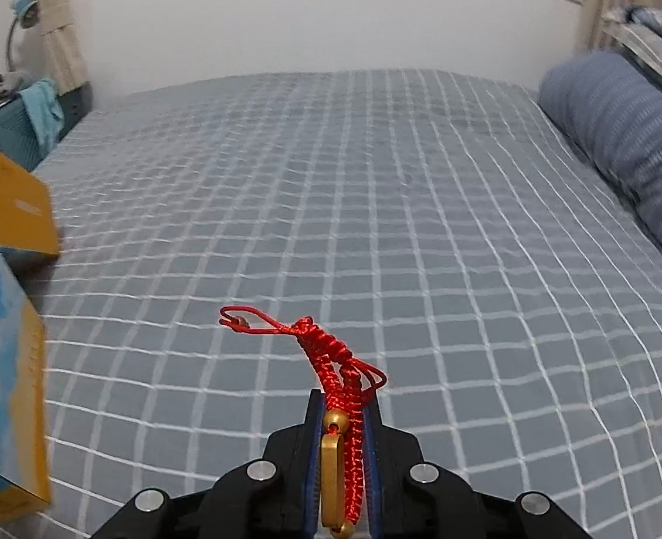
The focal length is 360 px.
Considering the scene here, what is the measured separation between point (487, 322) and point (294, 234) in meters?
0.251

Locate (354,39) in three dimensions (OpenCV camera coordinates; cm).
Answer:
(6.1, -69.7, 92.8)

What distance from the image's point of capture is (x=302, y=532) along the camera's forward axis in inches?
2.16

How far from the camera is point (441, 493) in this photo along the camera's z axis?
6.0cm

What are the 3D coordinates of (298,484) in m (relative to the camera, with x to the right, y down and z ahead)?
(-0.007, 0.045, 0.067)

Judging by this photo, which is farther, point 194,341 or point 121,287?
point 121,287

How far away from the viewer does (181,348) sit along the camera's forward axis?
0.310 meters

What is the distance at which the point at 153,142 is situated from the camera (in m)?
0.778

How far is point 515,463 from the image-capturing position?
21.3 cm

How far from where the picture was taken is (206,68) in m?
0.991

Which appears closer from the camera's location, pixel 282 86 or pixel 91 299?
pixel 91 299

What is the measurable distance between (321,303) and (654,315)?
40.2 cm

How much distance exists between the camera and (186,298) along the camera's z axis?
0.362 metres

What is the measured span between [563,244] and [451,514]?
0.489 m

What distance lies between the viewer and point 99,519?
0.183 meters

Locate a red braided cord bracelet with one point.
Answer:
(338, 377)

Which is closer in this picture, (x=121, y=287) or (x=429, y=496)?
(x=429, y=496)
